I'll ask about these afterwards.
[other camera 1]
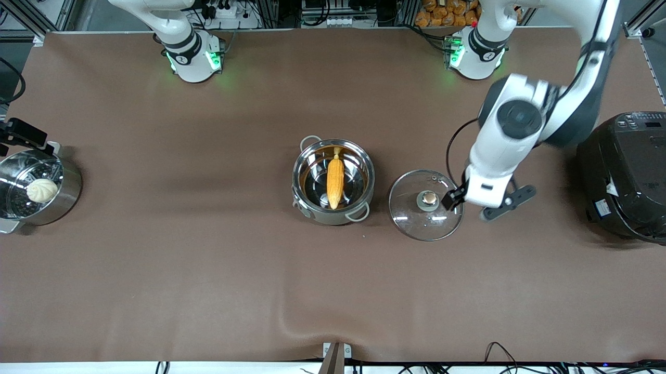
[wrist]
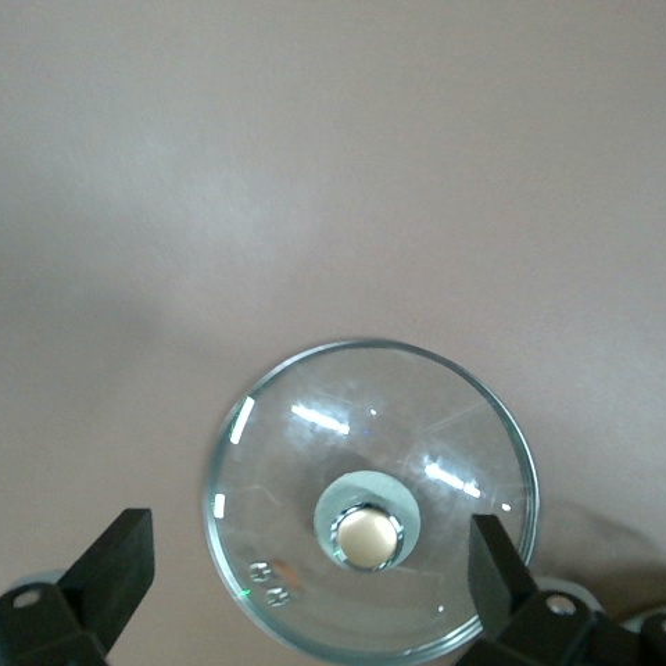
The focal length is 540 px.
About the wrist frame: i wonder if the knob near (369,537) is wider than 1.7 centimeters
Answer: yep
